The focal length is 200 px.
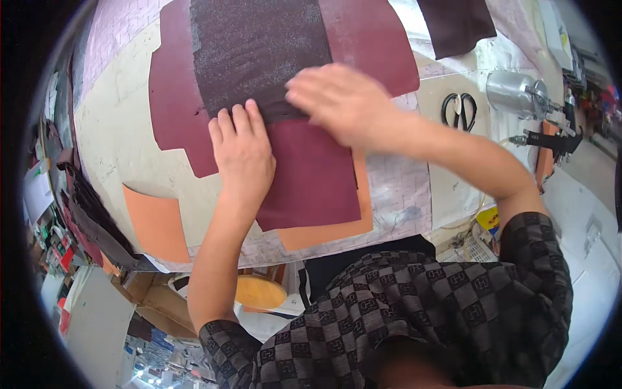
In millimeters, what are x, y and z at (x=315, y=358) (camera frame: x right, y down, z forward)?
(-16, 197, 177)

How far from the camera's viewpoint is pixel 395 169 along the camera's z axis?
393mm

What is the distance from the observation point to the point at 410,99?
31.8cm

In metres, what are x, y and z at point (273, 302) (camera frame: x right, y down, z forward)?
(-0.265, 0.525, 0.821)

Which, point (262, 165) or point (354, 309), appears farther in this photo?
point (262, 165)

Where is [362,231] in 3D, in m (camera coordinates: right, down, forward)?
(0.080, 0.090, 0.463)

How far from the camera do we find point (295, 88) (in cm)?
23.2

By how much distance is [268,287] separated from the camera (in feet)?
2.492

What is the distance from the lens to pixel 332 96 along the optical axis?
22.4cm

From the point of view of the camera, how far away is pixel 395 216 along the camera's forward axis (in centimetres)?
44.8

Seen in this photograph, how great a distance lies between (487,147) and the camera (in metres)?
0.216

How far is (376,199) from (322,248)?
0.175m

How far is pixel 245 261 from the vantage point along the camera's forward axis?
1.529 ft

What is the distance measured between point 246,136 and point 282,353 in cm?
29.2

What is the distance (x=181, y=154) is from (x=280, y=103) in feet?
0.738

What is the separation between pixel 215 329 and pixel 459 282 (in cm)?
33.9

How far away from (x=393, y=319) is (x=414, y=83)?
37.2 centimetres

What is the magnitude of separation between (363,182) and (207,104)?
0.332m

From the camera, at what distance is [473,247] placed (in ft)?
5.279
